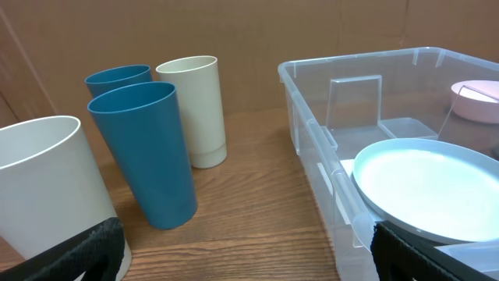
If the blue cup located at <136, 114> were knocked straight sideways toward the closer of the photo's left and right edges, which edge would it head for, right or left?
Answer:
left
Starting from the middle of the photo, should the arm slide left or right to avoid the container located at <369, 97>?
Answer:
left
